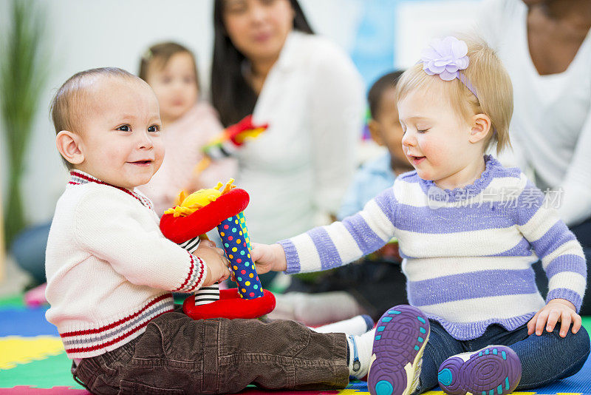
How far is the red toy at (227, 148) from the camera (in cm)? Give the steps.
Opposite edges: (195, 172), (266, 123)
Actual size ≈ 17.4 cm
Size in pixels = √((266 - 195)² + (172 - 123)²) = 86 px
Focal length ≈ 1320 px
Depth = focal length · actual size / size in pixels = 1320 · 17.4 / 86 = 267.1 cm
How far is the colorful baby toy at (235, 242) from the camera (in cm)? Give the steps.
Opposite edges: (198, 190), (232, 319)
Actual size ≈ 17.8 cm
Size in pixels = √((232 - 198)² + (319 - 190)²) = 133 px
Depth = focal length · actual size / size in pixels = 1320 · 17.8 / 133 = 176.7 cm
